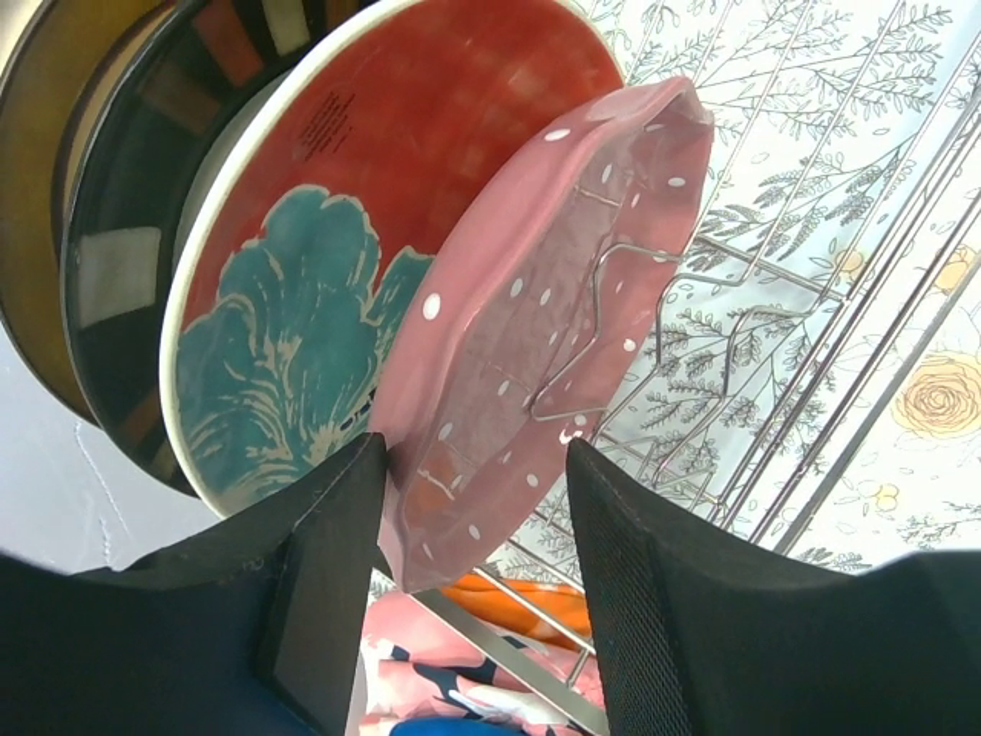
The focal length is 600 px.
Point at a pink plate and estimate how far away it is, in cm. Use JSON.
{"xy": [501, 371], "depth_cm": 20.7}
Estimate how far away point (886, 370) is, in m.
0.268
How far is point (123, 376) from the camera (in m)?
0.180
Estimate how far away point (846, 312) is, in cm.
27.1
